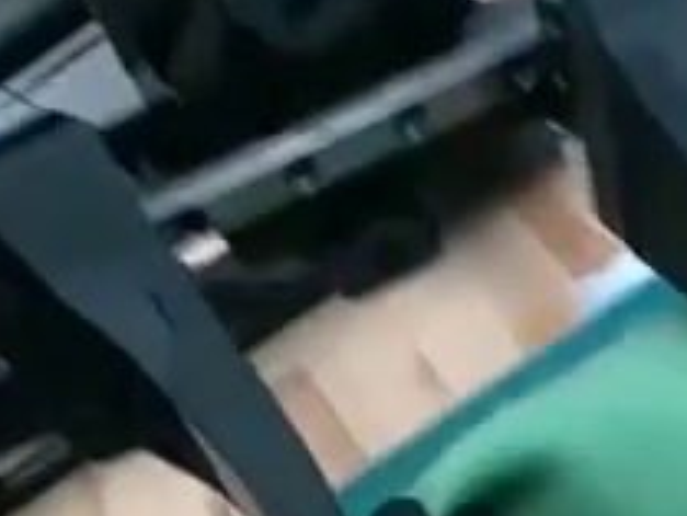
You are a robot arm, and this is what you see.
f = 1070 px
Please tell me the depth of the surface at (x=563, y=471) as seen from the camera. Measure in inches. About 4.4 inches.
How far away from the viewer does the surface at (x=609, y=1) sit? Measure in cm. About 15.2 centimetres.
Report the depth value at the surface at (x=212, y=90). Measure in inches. About 6.9 inches.
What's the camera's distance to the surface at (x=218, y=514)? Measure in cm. About 57.4 centimetres.
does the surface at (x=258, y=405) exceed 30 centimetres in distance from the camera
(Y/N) N.
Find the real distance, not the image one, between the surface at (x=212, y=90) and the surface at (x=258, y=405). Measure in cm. About 6.7 centimetres.
